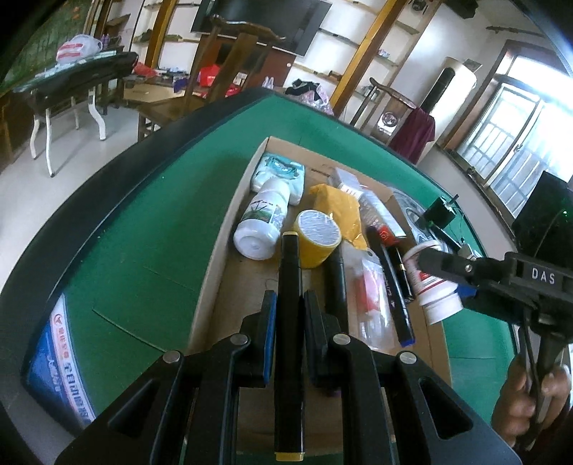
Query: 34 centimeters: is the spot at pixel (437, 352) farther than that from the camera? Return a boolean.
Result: false
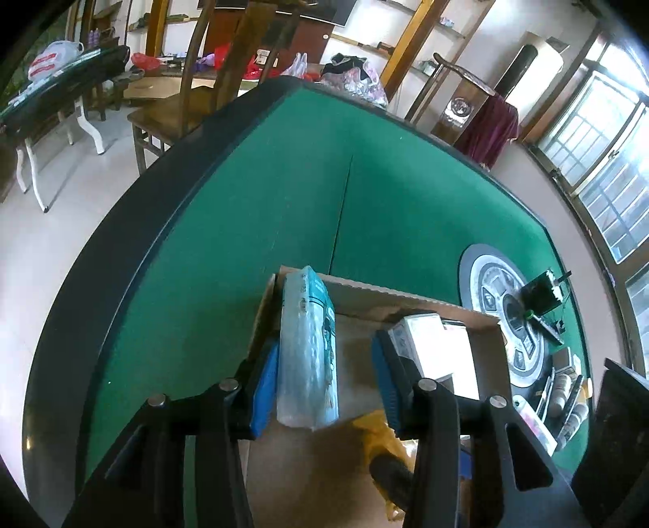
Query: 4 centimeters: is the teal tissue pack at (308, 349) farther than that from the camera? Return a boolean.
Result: true
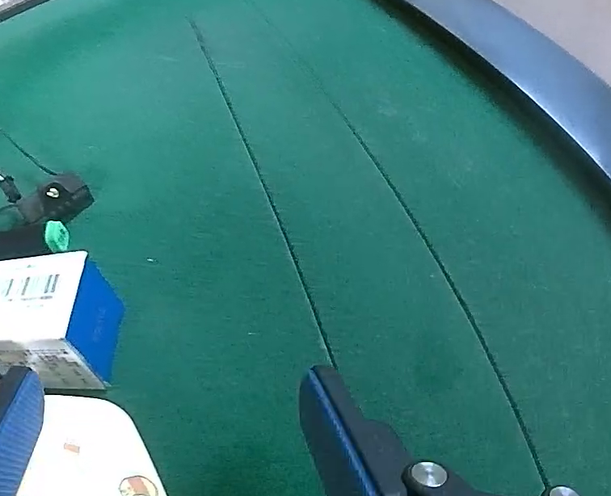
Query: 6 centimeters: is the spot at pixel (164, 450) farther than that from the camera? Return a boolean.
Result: true
